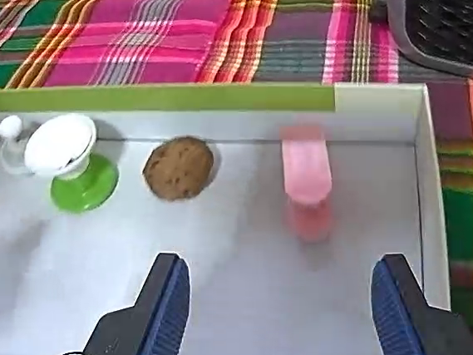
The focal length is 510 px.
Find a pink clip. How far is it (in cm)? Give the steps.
Location: (309, 183)
Edges: (303, 126), (313, 241)
Span in the image = √((313 - 303)² + (241 - 126)²) = 115 px
Actual span ≈ 4.6 cm
Depth = focal length · actual span / span in the image = 510 · 4.6 / 115 = 20.4 cm
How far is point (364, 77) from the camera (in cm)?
25.8
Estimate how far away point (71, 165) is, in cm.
19.5
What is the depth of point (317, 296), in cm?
18.0
